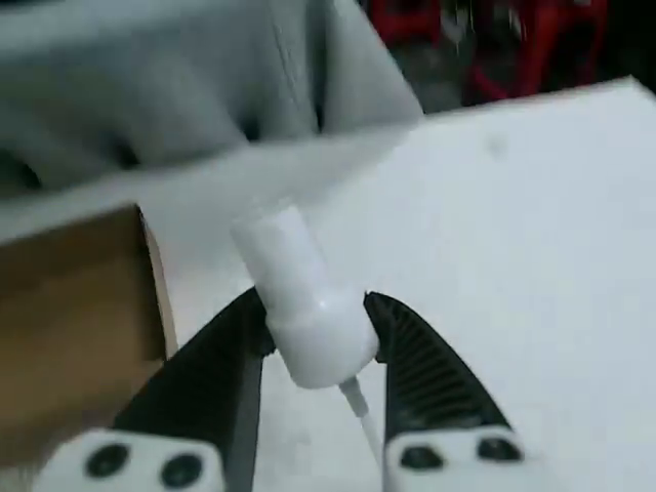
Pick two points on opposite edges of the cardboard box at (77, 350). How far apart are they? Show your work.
Physical span ≈ 14.8 cm
Endpoints: (52, 229), (93, 424)
Span in the image = sqrt((93 - 52)^2 + (424 - 229)^2) = 199 px
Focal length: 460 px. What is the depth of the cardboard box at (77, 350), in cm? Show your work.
Depth = focal length * physical span / span in the image = 460 * 14.8 / 199 = 34.2 cm
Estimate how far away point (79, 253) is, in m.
0.38
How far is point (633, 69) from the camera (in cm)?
136.5
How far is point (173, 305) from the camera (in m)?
0.37
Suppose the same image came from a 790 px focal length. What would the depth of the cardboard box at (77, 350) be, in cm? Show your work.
Depth = focal length * physical span / span in the image = 790 * 14.8 / 199 = 58.8 cm
